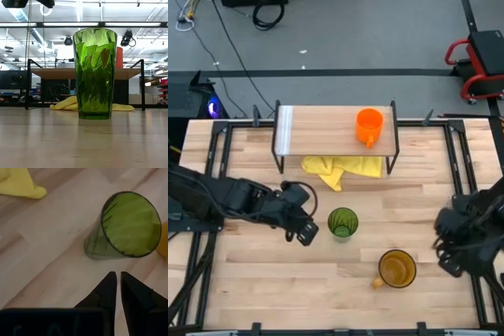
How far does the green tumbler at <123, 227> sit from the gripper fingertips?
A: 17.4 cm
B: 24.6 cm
A
